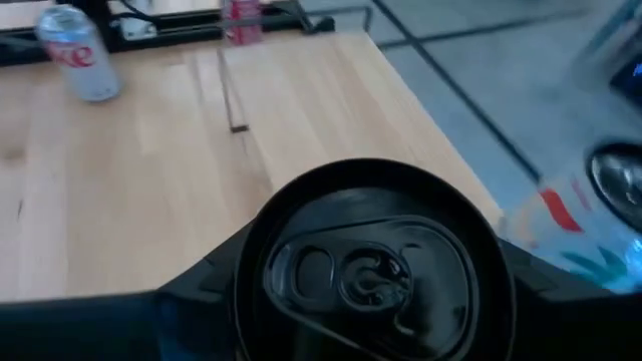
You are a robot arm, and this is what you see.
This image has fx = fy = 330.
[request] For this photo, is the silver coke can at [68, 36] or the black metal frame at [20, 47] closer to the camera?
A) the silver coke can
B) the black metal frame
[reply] A)
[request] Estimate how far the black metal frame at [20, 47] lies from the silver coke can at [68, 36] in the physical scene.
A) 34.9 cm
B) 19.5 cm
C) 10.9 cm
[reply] B)
